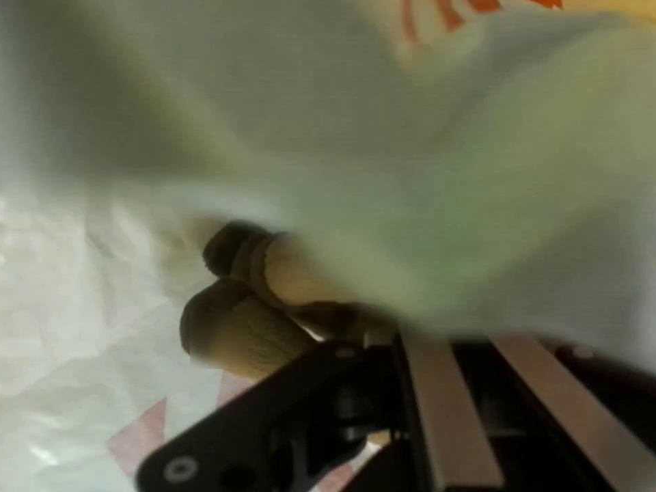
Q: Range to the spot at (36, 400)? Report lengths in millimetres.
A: about 363 millimetres
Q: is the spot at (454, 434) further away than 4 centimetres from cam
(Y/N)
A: Y
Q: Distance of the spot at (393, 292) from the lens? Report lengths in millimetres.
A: about 139 millimetres
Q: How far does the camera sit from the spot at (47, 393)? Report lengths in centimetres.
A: about 36.1 centimetres
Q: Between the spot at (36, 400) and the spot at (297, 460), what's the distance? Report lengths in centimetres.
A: about 33.7 centimetres
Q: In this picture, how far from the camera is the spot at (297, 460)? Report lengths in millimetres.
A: about 103 millimetres
